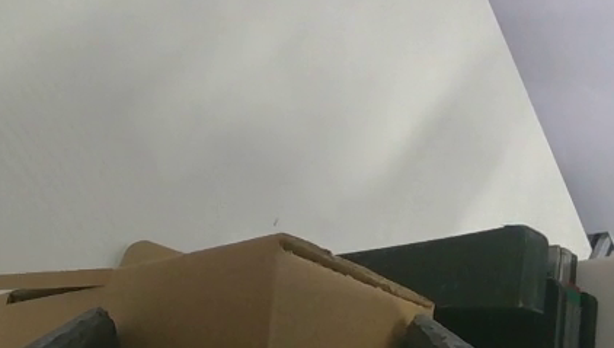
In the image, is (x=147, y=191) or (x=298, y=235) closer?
(x=147, y=191)

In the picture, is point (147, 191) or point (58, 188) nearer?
point (58, 188)

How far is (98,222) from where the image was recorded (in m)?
0.288

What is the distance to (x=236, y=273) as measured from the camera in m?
0.123

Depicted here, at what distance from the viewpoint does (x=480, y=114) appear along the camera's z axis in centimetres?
57.2

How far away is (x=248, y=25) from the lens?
1.278 feet

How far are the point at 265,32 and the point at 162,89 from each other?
0.308ft

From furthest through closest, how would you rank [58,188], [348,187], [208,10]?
[348,187] → [208,10] → [58,188]

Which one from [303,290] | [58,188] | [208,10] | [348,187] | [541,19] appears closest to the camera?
[303,290]

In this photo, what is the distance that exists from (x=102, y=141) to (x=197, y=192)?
0.057 m

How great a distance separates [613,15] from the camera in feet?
2.079

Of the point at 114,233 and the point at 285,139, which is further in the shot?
the point at 285,139

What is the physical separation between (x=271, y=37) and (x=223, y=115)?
0.236ft

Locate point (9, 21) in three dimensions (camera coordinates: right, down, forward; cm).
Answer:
(-13.2, -6.7, 28.2)

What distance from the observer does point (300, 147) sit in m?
0.396

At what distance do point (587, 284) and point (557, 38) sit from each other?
0.557 m

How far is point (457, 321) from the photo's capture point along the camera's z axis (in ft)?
0.538

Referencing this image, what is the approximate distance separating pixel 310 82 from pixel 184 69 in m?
0.100

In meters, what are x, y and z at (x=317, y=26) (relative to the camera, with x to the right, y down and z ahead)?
(0.007, -0.097, 0.436)

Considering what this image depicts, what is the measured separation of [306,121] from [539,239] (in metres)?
0.260

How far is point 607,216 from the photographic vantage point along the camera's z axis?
72.6 centimetres

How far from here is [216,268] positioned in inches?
5.01

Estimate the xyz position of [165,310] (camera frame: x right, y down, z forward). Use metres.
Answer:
(-0.031, 0.030, 0.133)
